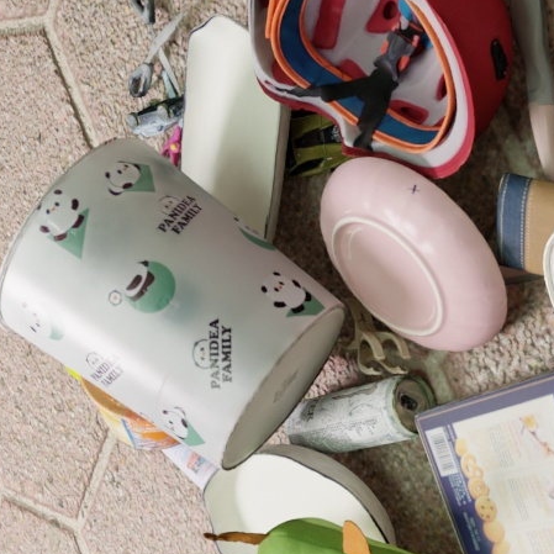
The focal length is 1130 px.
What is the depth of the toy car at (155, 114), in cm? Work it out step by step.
Endpoints: (128, 127), (184, 101)
True size ≈ 6.5 cm
Size in pixels = √((184 − 128)² + (127 − 101)²) = 62 px
Distance = focal length × true size ÷ size in pixels = 1130 × 6.5 ÷ 62 = 118.5 cm
